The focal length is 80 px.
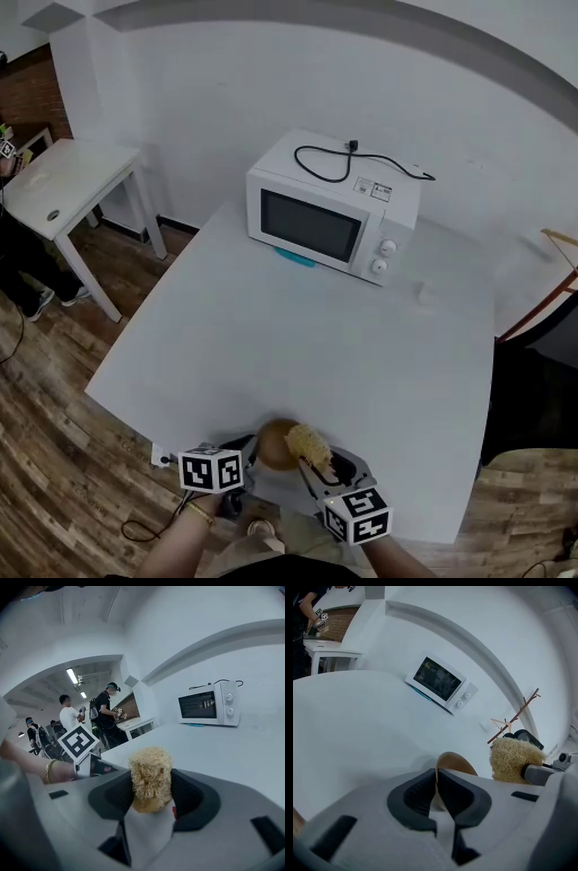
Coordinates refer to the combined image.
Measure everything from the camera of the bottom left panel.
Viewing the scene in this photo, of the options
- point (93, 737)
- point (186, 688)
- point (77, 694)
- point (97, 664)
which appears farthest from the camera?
point (77, 694)

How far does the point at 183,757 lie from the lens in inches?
11.37

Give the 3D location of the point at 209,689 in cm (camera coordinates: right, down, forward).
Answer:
(36.8, -22.1, 35.4)

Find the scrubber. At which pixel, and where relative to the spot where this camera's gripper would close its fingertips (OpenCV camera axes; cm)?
(150,772), offset (0.3, -0.4, -2.2)

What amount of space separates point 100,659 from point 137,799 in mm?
2060

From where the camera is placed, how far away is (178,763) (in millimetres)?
270

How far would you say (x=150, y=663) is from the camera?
1.094m

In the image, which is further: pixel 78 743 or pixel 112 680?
pixel 112 680

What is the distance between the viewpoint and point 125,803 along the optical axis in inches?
2.80

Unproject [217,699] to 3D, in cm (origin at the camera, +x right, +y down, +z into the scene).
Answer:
(39.0, -15.6, 32.8)

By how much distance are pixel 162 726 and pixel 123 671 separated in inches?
61.19

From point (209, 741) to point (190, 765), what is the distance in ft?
0.571

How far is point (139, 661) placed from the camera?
1316 millimetres

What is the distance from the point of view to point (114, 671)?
266.8 cm

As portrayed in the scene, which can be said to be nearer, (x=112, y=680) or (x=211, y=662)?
(x=211, y=662)

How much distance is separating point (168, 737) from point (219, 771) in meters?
0.344

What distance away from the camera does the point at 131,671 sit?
1402 millimetres

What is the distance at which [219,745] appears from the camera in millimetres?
255
